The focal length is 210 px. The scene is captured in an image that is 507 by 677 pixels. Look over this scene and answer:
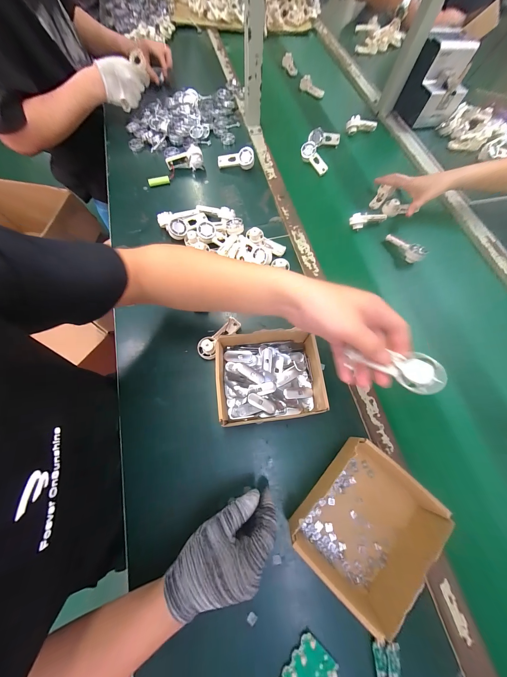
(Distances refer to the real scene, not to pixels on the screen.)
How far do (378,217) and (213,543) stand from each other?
67.7 centimetres

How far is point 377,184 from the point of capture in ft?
1.787

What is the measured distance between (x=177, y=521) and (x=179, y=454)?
0.272ft

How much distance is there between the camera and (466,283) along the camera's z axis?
0.488 metres

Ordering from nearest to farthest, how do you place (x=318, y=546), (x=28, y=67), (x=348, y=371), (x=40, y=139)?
(x=348, y=371), (x=318, y=546), (x=28, y=67), (x=40, y=139)

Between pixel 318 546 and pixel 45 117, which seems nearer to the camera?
pixel 318 546

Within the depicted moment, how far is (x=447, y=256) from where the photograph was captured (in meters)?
0.509

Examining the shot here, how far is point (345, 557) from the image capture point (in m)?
0.301

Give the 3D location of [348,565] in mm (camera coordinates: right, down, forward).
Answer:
(132, 314, 298)

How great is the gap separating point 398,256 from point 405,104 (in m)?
0.555

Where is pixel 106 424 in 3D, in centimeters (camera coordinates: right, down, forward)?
(-22.8, 13.4, 33.3)

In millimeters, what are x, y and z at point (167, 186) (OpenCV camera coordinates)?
(-217, -382, 541)

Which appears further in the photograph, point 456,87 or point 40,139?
point 456,87

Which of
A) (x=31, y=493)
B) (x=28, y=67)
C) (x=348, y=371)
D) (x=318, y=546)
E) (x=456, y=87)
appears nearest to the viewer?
(x=31, y=493)

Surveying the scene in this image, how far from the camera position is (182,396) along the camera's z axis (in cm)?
37.9

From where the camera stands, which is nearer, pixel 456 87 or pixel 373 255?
pixel 373 255

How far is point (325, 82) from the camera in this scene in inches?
34.52

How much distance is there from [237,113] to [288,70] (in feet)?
1.174

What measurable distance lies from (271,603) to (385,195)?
0.837 m

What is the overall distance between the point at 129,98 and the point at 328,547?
1.047m

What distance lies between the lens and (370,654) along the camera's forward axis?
10.62 inches

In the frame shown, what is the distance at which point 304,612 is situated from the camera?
0.286m

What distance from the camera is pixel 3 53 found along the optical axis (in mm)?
422
